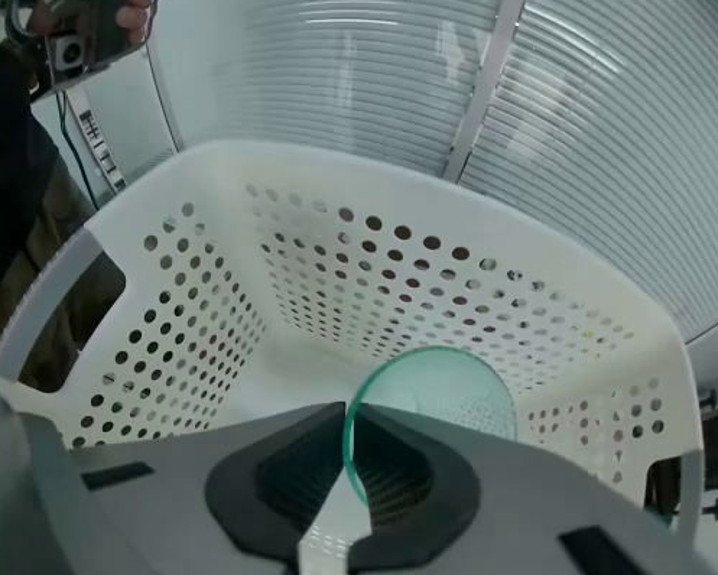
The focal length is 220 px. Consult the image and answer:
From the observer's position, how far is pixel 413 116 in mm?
410

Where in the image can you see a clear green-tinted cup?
[437,396]

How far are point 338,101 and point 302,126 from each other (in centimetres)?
13.5

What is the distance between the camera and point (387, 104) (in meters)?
0.41

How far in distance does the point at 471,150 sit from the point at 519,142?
103mm

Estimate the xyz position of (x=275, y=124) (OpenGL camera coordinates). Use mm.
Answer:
(-246, 489, -547)

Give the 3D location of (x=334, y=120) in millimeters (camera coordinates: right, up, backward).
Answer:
(-60, 429, -485)

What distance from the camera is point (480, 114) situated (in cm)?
34.7

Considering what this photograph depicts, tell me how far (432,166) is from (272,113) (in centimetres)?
48.0

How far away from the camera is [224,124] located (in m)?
0.60

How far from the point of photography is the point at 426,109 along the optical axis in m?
0.39

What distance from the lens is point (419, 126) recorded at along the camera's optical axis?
16.61 inches

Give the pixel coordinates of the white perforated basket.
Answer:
[330,254]

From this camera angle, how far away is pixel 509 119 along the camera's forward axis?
0.33 meters

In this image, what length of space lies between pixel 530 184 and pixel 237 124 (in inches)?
34.16

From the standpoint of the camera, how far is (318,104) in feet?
1.52
